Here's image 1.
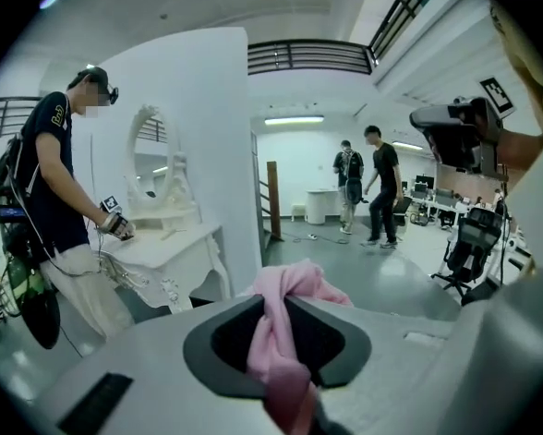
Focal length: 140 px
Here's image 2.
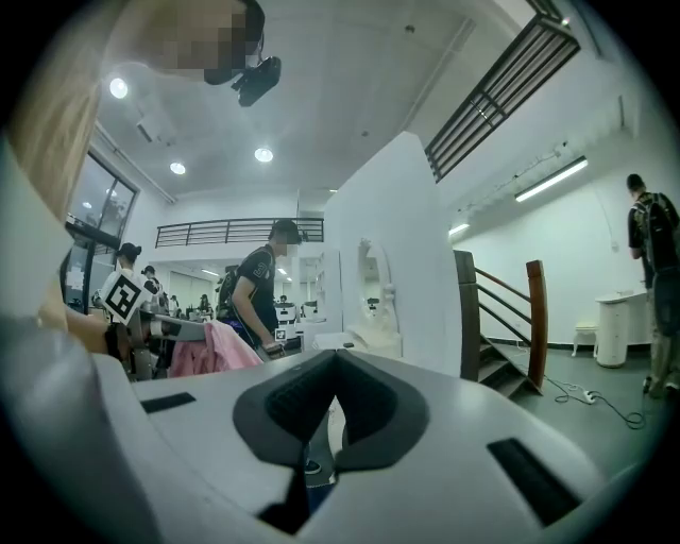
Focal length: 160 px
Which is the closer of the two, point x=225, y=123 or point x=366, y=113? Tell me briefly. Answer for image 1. Point x=225, y=123.
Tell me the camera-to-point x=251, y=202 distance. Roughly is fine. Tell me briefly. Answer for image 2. 530cm.
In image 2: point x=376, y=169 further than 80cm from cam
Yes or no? yes
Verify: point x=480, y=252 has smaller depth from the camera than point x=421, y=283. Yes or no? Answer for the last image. no
